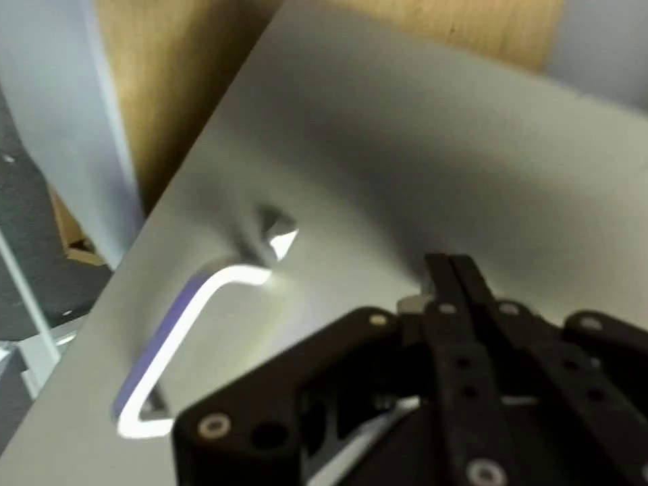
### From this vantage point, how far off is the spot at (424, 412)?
9.1 centimetres.

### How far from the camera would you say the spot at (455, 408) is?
8.1 centimetres.

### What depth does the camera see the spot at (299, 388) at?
9.5 centimetres.

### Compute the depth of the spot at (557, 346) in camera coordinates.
9.8 centimetres.

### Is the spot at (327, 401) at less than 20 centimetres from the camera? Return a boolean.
True

